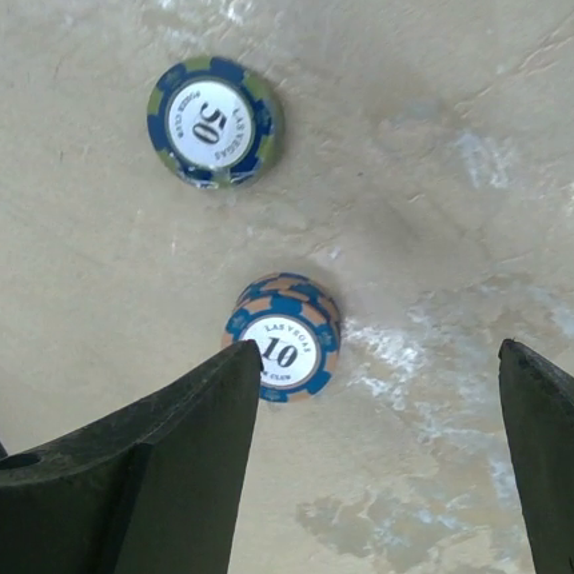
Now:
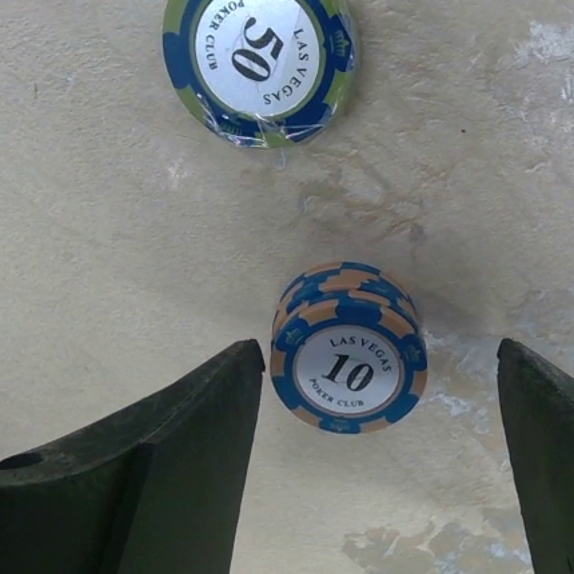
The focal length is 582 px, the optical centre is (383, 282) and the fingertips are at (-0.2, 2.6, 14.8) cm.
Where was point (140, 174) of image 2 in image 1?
[134, 212]
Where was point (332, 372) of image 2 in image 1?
[267, 351]
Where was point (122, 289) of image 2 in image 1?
[119, 298]
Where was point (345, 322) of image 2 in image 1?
[276, 312]
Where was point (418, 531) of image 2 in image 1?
[357, 500]
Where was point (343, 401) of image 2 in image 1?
[275, 375]
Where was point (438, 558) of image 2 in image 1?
[376, 525]
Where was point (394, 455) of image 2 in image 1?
[331, 431]
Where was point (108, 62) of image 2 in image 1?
[111, 135]
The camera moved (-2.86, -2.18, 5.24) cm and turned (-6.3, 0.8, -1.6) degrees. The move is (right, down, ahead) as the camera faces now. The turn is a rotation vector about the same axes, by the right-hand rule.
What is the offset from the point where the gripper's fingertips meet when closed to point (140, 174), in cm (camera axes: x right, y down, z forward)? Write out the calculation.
Same point in image 1: (134, 212)
Lens distortion: small
Without the rotation = (134, 212) rotated by (6.3, -0.8, 1.6) degrees = (122, 138)
Disparity in y = 138 − 174 = -36 px
Pixels from centre = 138 − 282 = -144 px
Depth = (focal length × move down − pixels from centre × move ahead) ÷ disparity = (582 × (-2.18) − (-144) × 5.24) ÷ (-36) = (-1268.76 − (-754.56)) ÷ (-36) = -514.2 ÷ (-36) = 14.3 cm
Right of the camera = (x − centre x) × depth ÷ focal length = (140 − 383) × 14.3 ÷ 582 = -6.0 cm
Down from the camera = (y − centre y) × depth ÷ focal length = (174 − 282) × 14.3 ÷ 582 = -2.7 cm
From the fingertips = (right, down, depth) − fingertips = (-6.0, -2.7, 14.3) − (-0.2, 2.6, 14.8) = (-5.8, -5.3, -0.5) cm
Between the fingers? no
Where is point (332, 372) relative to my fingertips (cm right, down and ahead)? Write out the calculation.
Same point in image 1: (267, 351)
Lens distortion: small
Without the rotation = (267, 351) rotated by (6.3, -0.8, 1.6) degrees = (258, 283)
Disparity in y = 283 − 372 = -89 px
Pixels from centre = 283 − 282 = 1 px
Depth = (focal length × move down − pixels from centre × move ahead) ÷ disparity = (582 × (-2.18) − 1 × 5.24) ÷ (-89) = (-1268.76 − 5.24) ÷ (-89) = -1274 ÷ (-89) = 14.3 cm
Right of the camera = (x − centre x) × depth ÷ focal length = (332 − 383) × 14.3 ÷ 582 = -1.3 cm
Down from the camera = (y − centre y) × depth ÷ focal length = (372 − 282) × 14.3 ÷ 582 = 2.2 cm
From the fingertips = (right, down, depth) − fingertips = (-1.3, 2.2, 14.3) − (-0.2, 2.6, 14.8) = (-1.1, -0.4, -0.5) cm
Between the fingers? yes
